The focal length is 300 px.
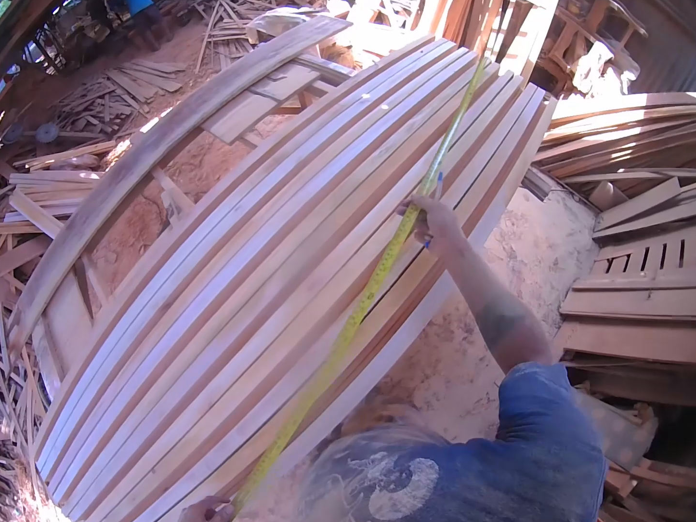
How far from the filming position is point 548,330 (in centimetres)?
137.6

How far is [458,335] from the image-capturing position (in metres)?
1.341

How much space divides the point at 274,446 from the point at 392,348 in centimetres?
25.7

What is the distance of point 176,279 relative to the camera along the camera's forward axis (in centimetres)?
56.1

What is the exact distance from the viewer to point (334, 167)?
25.13 inches

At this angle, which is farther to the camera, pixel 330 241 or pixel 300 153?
pixel 300 153

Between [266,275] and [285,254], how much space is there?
56 millimetres

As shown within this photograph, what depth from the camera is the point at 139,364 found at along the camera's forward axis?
0.499m

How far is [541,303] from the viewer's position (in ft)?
4.639

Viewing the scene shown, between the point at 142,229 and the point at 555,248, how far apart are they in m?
2.703

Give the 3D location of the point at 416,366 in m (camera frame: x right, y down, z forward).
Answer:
(0.344, 0.509, 1.360)

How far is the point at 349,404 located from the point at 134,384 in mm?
471

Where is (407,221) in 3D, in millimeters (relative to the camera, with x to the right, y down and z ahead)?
(103, -69, 504)

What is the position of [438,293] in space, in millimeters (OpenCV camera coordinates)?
(164, 58, 514)

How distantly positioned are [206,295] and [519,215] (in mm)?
1767

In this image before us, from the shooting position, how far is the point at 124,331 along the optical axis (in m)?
0.526

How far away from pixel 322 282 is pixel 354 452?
302mm

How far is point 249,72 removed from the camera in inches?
37.20

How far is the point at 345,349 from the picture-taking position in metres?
0.486
